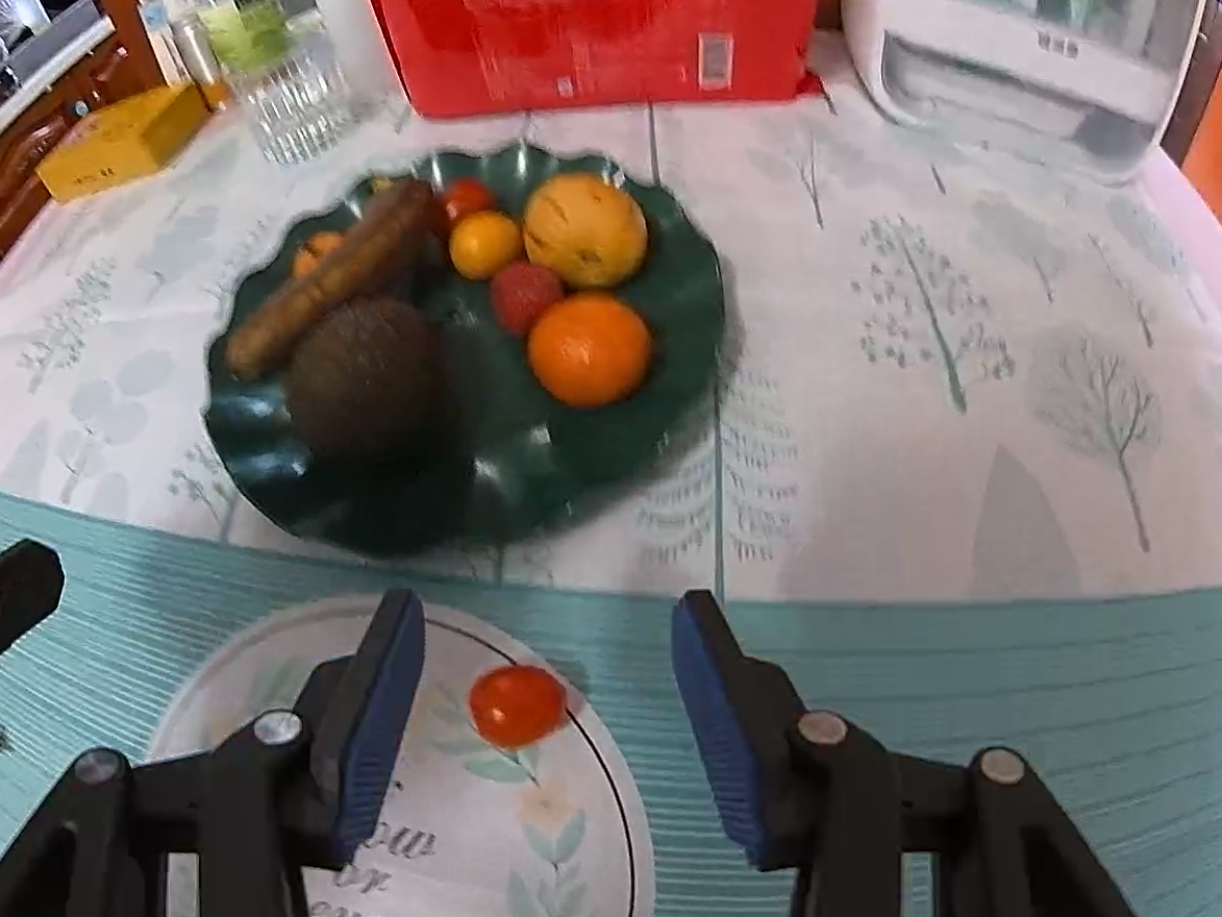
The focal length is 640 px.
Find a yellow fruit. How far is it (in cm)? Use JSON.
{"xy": [583, 229], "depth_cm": 25.8}
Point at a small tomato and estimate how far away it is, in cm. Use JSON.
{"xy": [515, 704], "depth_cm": 18.4}
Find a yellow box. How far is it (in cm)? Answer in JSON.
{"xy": [123, 143], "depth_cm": 43.5}
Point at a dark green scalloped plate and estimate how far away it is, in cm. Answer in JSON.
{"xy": [598, 473], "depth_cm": 22.6}
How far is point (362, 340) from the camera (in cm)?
22.3
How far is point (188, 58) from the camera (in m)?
0.464
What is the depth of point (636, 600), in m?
0.220
